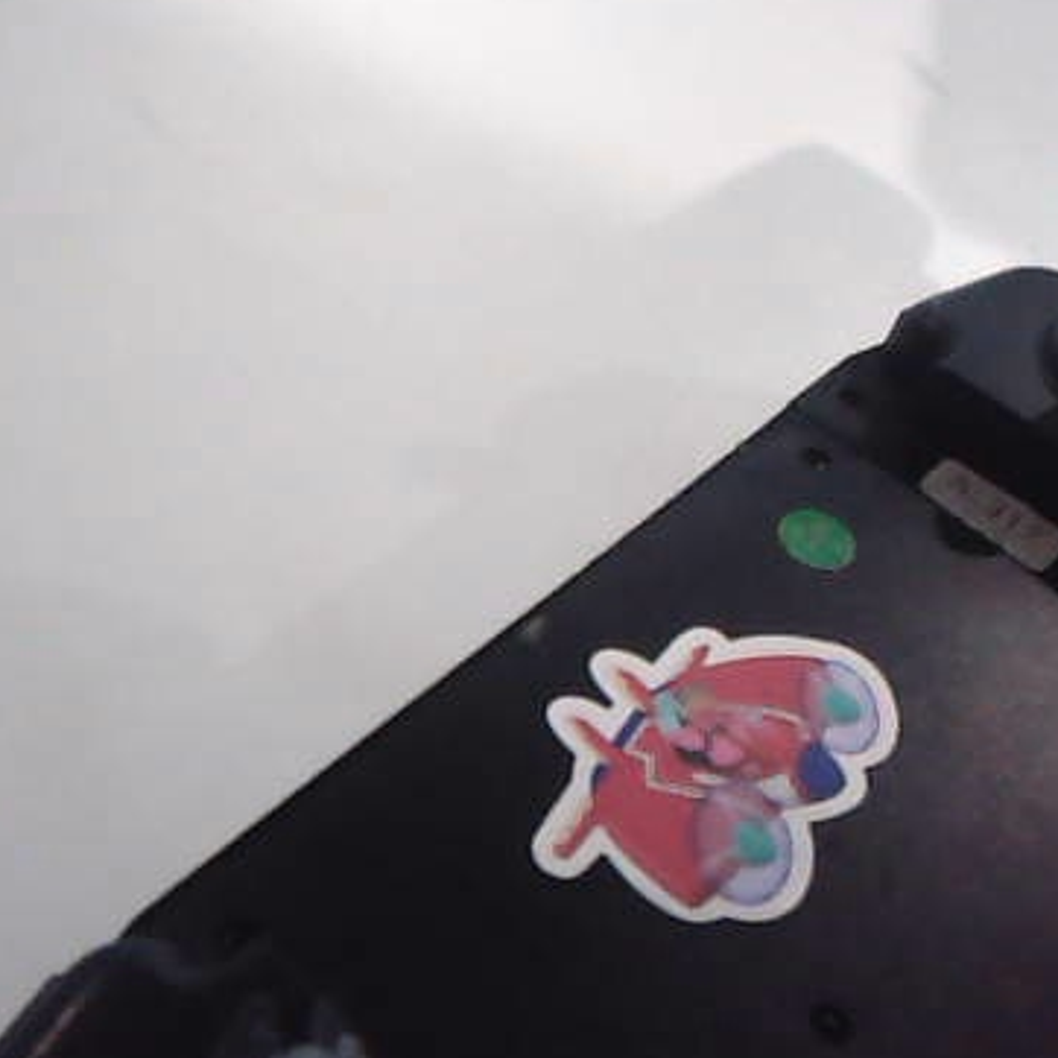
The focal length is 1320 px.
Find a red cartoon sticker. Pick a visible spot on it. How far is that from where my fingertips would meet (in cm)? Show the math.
Where the fingertips would meet: at (283, 1053), depth ≈ 9.5 cm
Red cartoon sticker: at (717, 749), depth ≈ 15.0 cm
Forward = object depth - fingertip depth = 15.0 - 9.5 = 5.5 cm
Right of the fingertips ≈ 4.4 cm
Down from the fingertips ≈ -1.2 cm
Distance = √(forward² + right² + down²) = √(5.5² + 4.4² + (-1.2)²) = 7.1 cm
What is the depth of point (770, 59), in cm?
28.5
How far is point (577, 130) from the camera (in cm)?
25.4
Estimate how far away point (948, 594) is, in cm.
17.2
